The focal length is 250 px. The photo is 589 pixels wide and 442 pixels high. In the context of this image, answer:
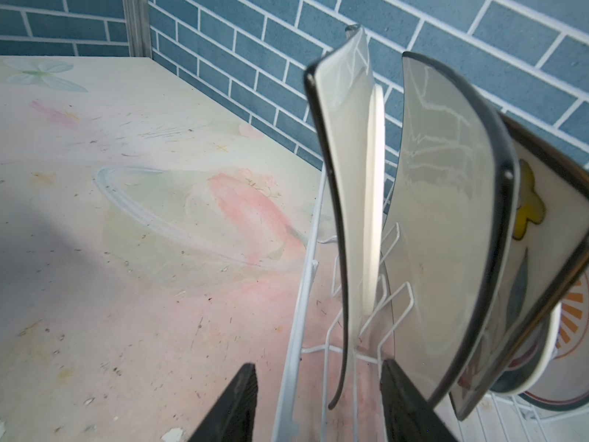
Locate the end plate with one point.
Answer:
(353, 153)

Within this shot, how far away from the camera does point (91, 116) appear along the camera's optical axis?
15.87 inches

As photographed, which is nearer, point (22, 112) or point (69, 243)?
point (69, 243)

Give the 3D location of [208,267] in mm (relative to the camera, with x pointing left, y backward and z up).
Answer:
(91, -276, -48)

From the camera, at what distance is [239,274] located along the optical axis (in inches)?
11.03

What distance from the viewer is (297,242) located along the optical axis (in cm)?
33.9

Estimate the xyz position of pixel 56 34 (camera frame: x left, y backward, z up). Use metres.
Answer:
(0.445, -0.528, 0.329)

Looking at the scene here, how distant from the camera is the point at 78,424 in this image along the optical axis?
17.0 cm

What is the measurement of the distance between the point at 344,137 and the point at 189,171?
34.7cm

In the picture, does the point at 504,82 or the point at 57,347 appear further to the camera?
the point at 504,82

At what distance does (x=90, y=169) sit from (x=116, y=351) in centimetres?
22.5

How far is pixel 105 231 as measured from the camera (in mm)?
275

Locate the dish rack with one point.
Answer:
(295, 325)

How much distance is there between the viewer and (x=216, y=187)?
14.60 inches

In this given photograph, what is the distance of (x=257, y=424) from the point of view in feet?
0.63

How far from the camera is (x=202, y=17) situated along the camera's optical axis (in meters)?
0.53

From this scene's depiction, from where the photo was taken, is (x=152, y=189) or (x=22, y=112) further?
(x=22, y=112)

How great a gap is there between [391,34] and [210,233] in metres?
0.37

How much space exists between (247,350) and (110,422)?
0.324 feet
